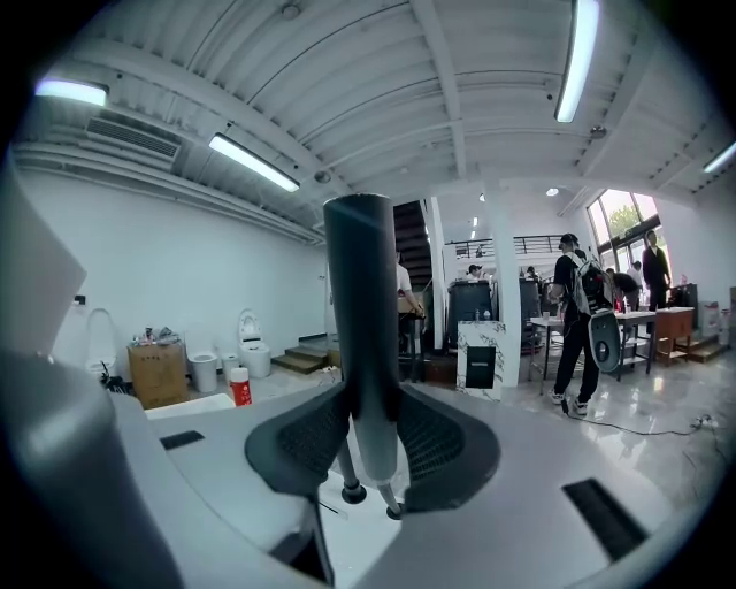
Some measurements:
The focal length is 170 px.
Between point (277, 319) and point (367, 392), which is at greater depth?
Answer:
point (277, 319)
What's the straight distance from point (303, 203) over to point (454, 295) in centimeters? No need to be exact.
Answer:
335 centimetres
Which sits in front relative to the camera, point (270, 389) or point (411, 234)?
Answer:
point (270, 389)
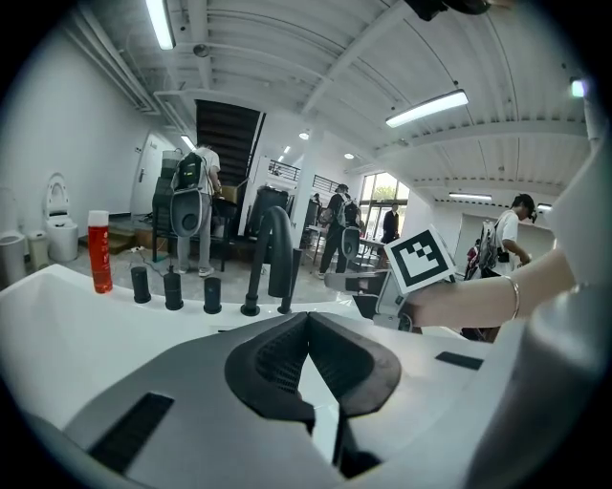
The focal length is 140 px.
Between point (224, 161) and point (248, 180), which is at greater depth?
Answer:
point (224, 161)
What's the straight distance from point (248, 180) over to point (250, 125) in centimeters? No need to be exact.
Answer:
162 centimetres
